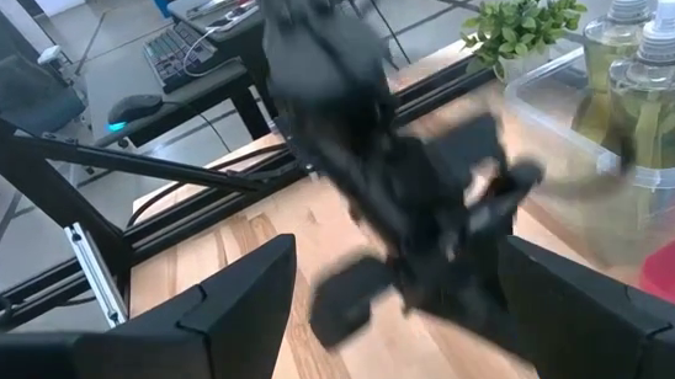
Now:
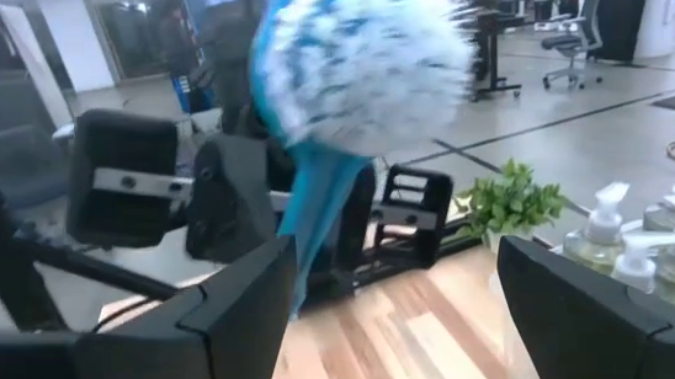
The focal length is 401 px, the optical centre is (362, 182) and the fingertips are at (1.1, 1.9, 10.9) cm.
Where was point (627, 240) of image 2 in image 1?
[660, 0]
